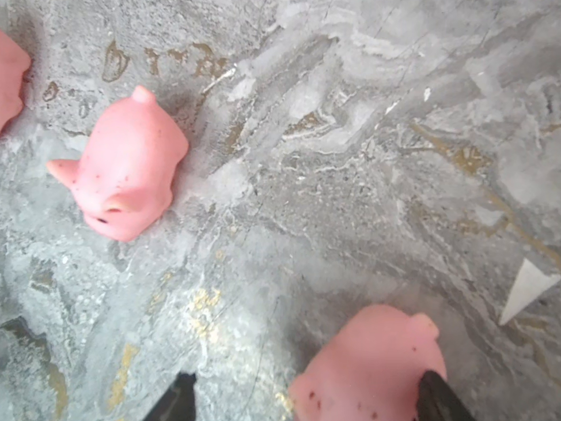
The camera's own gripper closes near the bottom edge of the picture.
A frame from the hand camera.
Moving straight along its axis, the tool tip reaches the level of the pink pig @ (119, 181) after 4.7 cm.
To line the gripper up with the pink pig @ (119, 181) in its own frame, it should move 6.2 cm left and 3.1 cm up.
